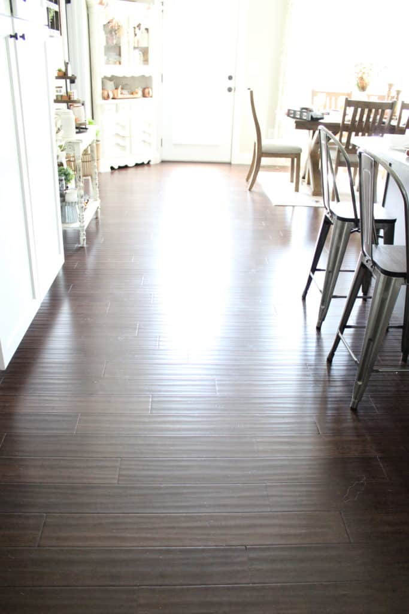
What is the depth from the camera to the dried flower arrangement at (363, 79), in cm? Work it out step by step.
Opposite edges: (364, 63), (362, 92)
Actual span across the line of sight ≈ 32.5 cm
Span in the image = sqrt((364 - 362)^2 + (92 - 63)^2) = 29 px
Focal length ≈ 540 px
Distance = focal length * actual span / span in the image = 540 * 32.5 / 29 = 605.2 cm
